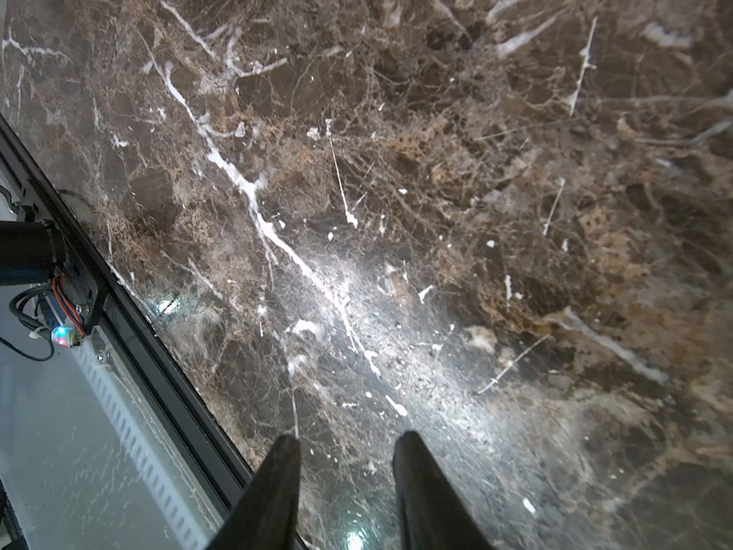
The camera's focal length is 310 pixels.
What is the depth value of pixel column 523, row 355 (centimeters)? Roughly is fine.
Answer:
15 centimeters, roughly.
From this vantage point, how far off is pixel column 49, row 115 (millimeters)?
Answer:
Roughly 326 millimeters from the viewpoint.
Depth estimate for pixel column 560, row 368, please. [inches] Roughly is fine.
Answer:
Estimated at 6 inches.
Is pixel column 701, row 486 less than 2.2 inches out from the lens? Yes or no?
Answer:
no
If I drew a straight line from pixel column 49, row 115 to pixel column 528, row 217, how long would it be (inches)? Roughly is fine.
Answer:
roughly 19 inches
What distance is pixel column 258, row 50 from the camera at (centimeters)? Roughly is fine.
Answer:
It's about 20 centimeters away.
